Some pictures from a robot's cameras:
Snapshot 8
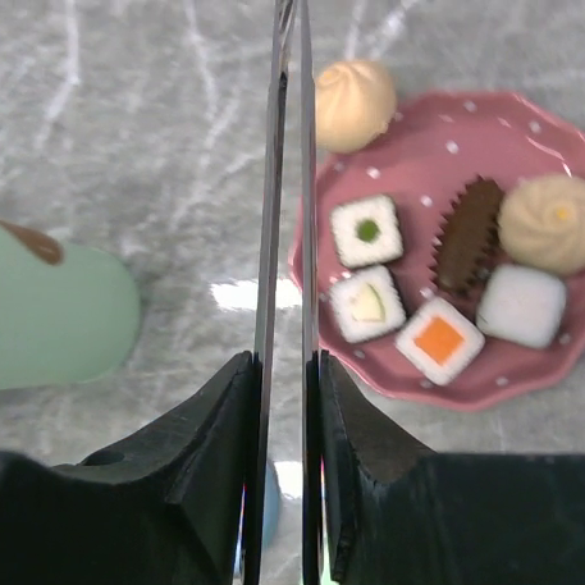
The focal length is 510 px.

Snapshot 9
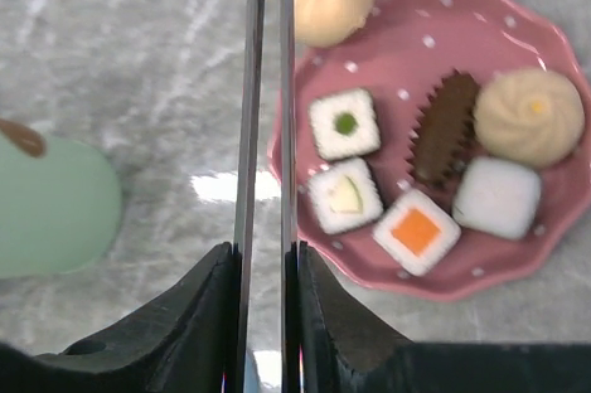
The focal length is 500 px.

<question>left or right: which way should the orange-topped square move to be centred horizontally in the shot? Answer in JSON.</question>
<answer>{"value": "left"}</answer>
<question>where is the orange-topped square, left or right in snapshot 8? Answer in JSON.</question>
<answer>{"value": "right"}</answer>
